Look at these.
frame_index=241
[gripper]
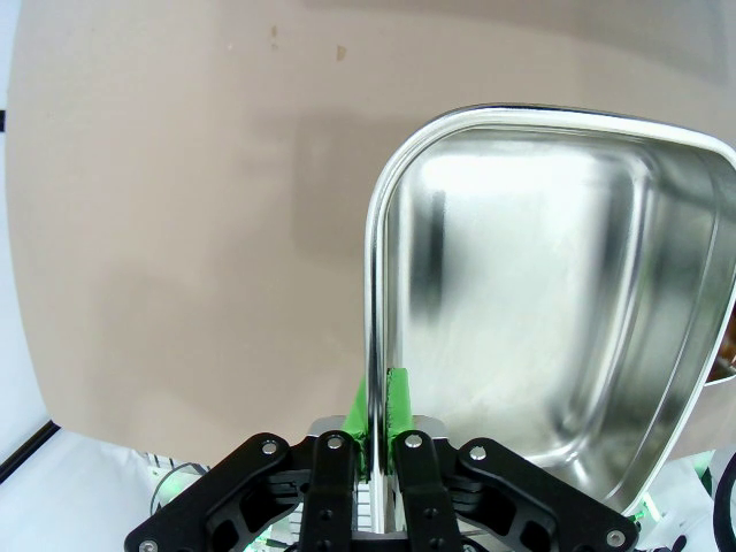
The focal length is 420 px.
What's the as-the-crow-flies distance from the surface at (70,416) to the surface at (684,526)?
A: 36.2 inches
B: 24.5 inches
A
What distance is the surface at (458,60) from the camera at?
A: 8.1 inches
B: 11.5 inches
B
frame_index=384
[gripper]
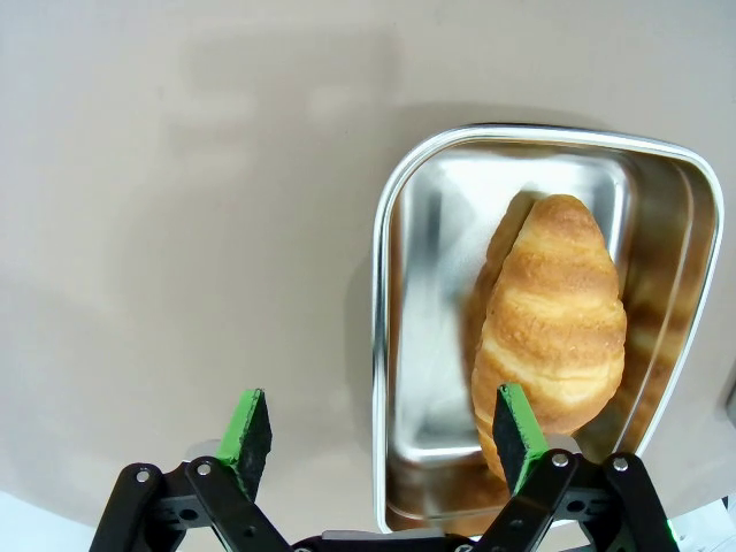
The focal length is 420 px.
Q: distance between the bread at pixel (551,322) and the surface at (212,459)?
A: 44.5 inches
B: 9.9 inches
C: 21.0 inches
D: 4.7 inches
D
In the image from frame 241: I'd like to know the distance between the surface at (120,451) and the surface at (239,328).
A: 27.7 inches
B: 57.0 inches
B
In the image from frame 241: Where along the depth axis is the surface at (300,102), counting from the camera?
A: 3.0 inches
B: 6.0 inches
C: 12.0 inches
C
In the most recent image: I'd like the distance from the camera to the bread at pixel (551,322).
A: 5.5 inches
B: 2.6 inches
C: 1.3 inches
A
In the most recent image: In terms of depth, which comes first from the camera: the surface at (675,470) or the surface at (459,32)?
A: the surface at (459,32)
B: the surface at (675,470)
A
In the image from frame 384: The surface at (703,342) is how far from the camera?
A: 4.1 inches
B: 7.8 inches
B
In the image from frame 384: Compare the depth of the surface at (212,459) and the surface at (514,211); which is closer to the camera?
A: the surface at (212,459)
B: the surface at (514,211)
A
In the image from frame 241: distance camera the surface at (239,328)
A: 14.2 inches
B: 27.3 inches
A
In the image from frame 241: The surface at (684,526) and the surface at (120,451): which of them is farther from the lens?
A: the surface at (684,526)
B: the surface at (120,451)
B
